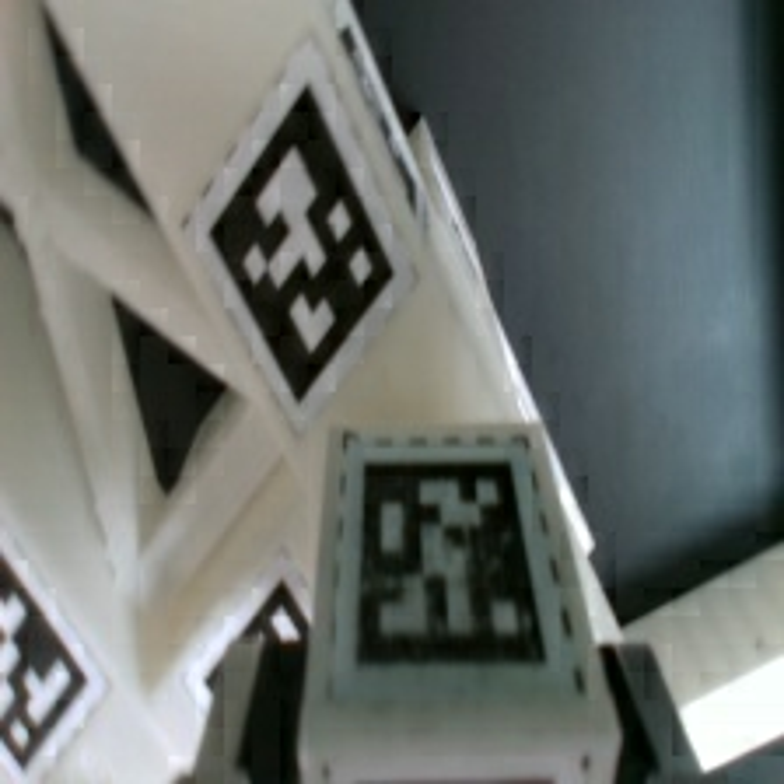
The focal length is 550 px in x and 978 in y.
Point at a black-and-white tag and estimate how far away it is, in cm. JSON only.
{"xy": [295, 232], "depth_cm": 8.5}
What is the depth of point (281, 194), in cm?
8.4
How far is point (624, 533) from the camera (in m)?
0.209
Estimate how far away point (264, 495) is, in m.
0.102
